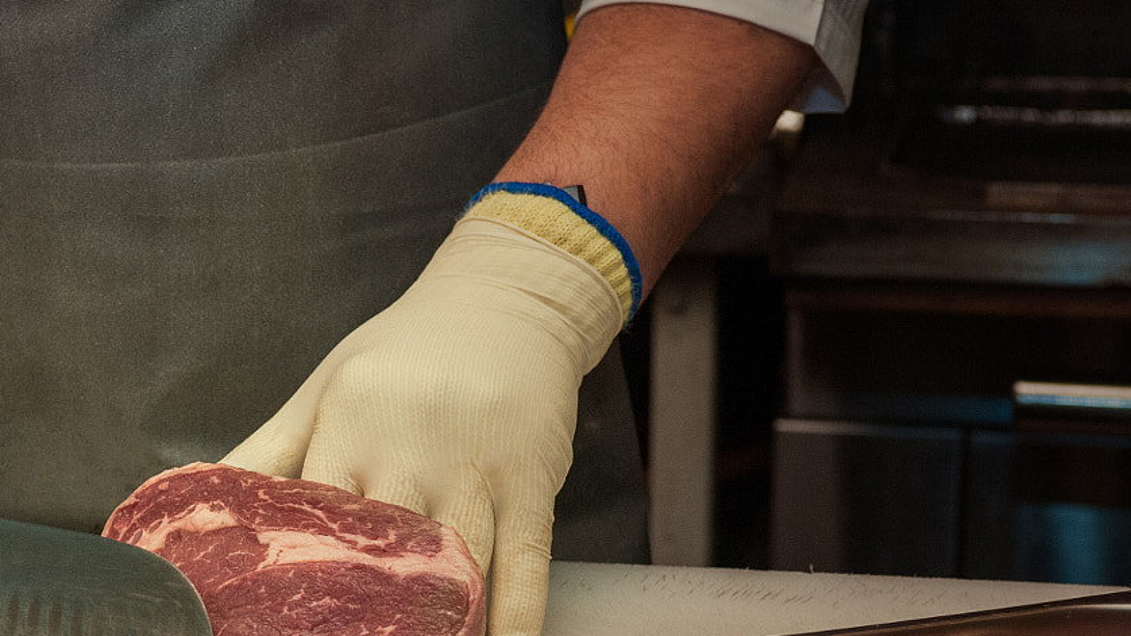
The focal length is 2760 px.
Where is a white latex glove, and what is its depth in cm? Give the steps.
Pixel: (463, 401)
Edge pixels: (424, 513), (537, 199)
Apparent size = sqrt((537 - 424)^2 + (513 - 199)^2) = 334 px
Actual size: about 16.1 cm
Distance = focal length * actual size / apparent size = 2760 * 16.1 / 334 = 133.0 cm
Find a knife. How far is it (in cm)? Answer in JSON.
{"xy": [20, 582], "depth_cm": 128.2}
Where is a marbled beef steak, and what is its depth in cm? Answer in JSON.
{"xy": [312, 586], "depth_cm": 125.2}
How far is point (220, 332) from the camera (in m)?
1.47
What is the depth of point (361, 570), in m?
1.25
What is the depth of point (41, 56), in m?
1.44
